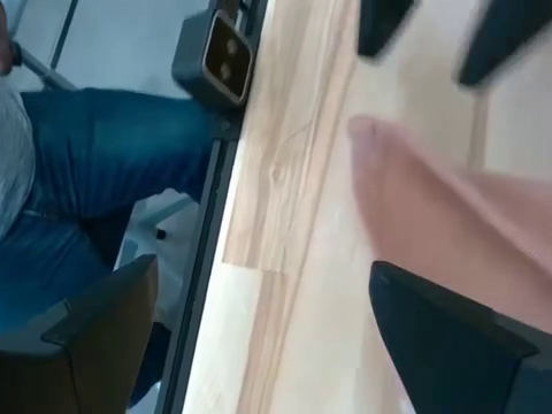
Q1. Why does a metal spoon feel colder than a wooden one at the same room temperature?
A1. Metal conducts heat away from your hand faster than wood does.

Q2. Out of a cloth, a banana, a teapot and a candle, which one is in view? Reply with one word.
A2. Cloth

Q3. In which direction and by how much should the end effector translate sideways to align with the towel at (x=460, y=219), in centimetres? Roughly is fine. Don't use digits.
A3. Ten centimetres right

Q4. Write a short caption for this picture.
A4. Gripper above a wooden worktable

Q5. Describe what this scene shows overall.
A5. A pinkish cloth lies on a light wooden tabletop, with dark gripper parts reaching in at the edges. Beyond the table's black edge, a person in blue jeans is seated, and a dark device is mounted at the edge.

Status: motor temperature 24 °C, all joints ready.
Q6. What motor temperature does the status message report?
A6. 24 °C

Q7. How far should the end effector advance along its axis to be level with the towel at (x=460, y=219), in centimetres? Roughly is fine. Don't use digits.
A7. Seven centimetres

